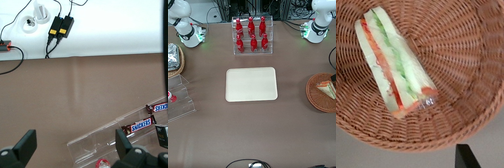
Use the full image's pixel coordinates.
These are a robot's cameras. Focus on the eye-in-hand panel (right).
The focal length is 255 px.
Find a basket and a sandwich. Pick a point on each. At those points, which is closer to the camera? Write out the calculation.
Basket: pixel (478, 9), depth ≈ 34.3 cm
Sandwich: pixel (395, 63), depth ≈ 29.6 cm
Compare the depths: 29.6 < 34.3
Closer: sandwich
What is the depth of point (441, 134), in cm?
36.8
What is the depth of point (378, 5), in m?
0.357
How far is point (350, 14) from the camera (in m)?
0.366
